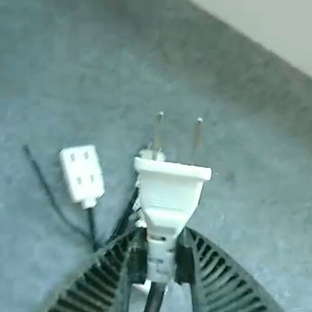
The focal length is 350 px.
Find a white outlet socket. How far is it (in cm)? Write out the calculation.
Location: (82, 173)
Opposite edges: (75, 146), (92, 207)
Apparent span = √((92 - 75)² + (207 - 146)²) = 63 px
True span ≈ 5.8 cm
Distance = focal length · true span / apparent span = 350 · 5.8 / 63 = 32.2 cm
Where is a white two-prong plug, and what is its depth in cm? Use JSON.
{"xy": [169, 185], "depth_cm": 11.4}
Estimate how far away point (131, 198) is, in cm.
35.2
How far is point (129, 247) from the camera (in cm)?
11.2
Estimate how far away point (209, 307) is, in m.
0.090
